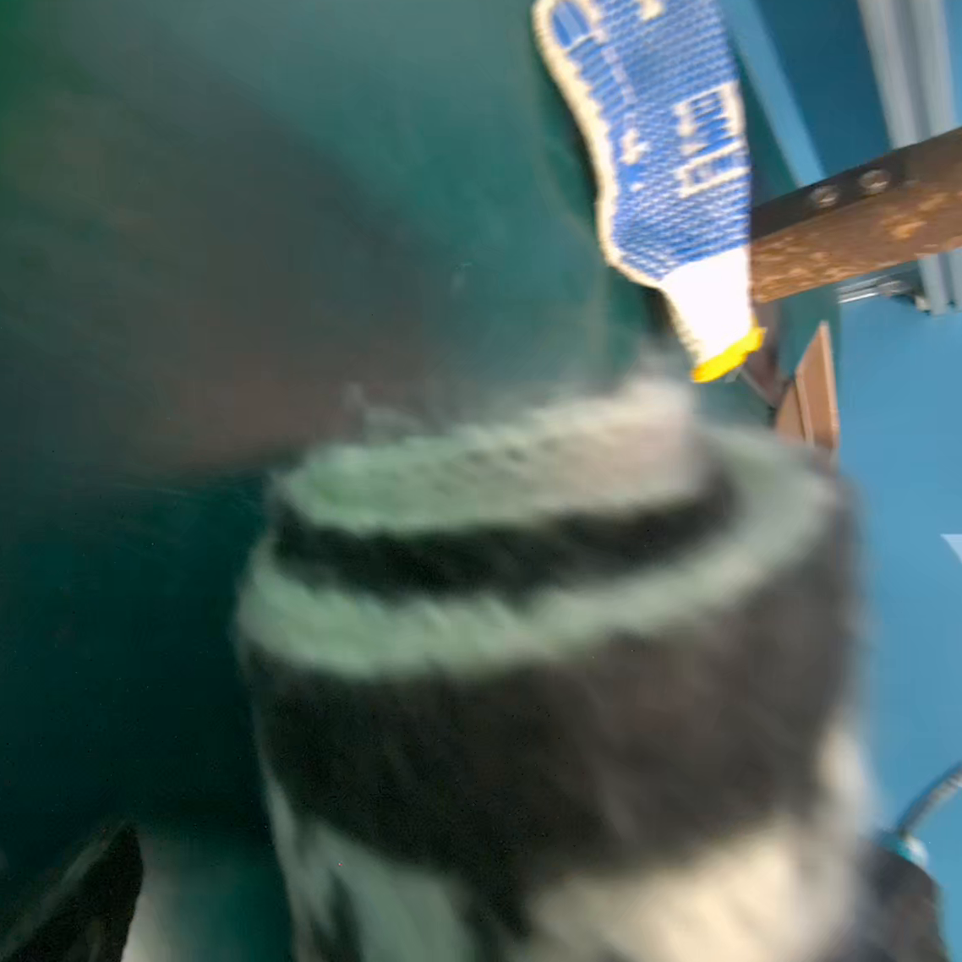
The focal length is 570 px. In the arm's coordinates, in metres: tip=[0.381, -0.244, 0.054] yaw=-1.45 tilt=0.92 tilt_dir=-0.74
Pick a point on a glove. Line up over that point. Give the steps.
Glove: at (658, 141)
Going straight down, the gripper lands at: (289, 750)
Offset right in the picture: about 0.144 m
Offset up in the picture: about 0.183 m
Picture right, in the arm's axes = (cos(yaw), sin(yaw)) = (cos(-1.45), sin(-1.45)) = (0.121, -0.993)
Picture up, in the arm's axes = (-sin(yaw), cos(yaw)) = (0.993, 0.121)
Move = offset right * picture right + offset up * picture up = 0.144 * (0.121, -0.993) + 0.183 * (0.993, 0.121) = (0.199, -0.121) m
New position = tip + move = (0.381, -0.244) + (0.199, -0.121) = (0.580, -0.365) m
Length of the move = sqrt(0.199^2 + (-0.121)^2) = 0.233 m
Lined up to begin with (within 0.02 m)? 0.233 >= 0.02, so no
